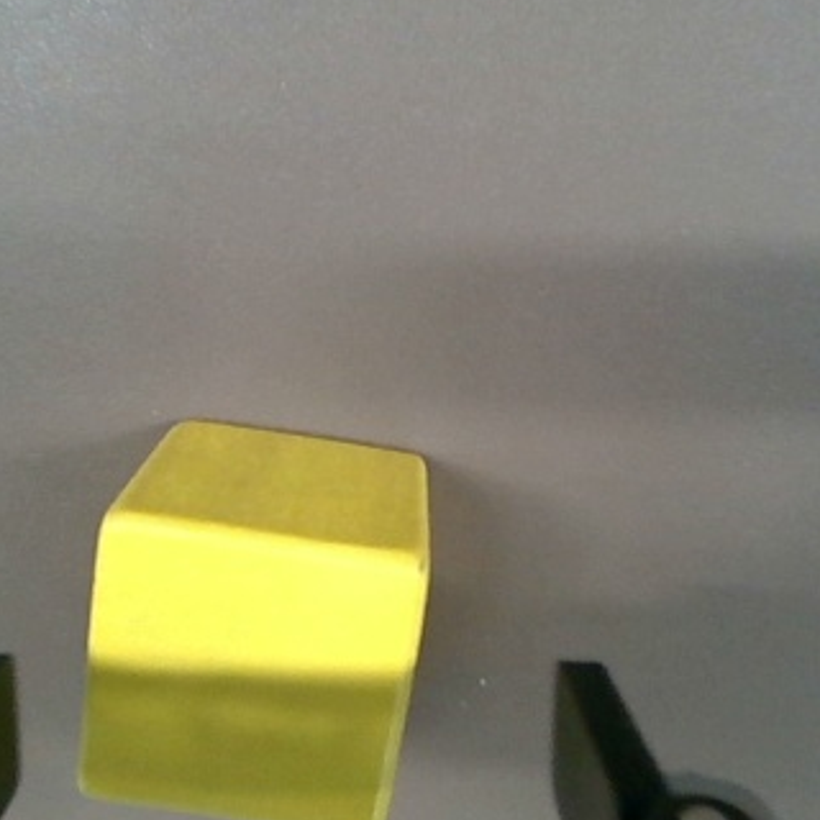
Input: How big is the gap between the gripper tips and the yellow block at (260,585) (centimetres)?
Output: Distance from the claw tips to the yellow block at (260,585) is estimated at 2.6 cm.
